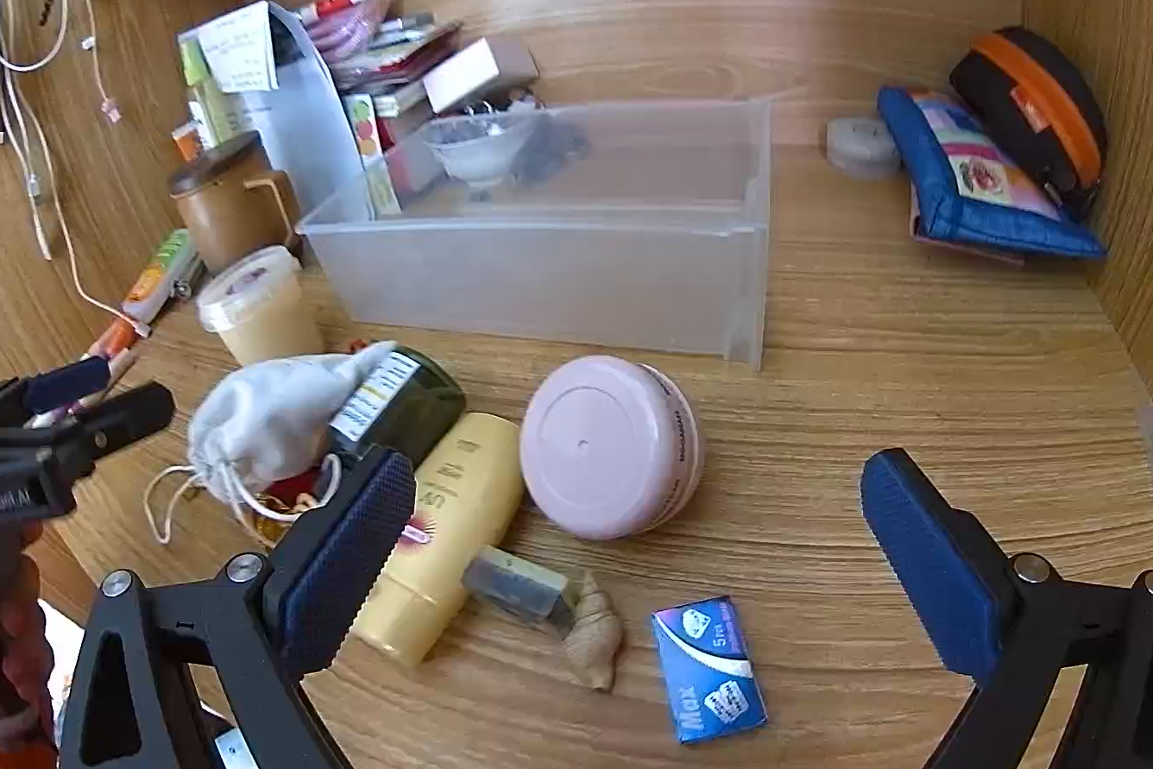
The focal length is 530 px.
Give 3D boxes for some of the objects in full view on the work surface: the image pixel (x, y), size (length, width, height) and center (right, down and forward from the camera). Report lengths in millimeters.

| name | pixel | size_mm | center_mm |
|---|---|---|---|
| pink round jar | [611, 448] | [60, 46, 59] | [9, 30, 181] |

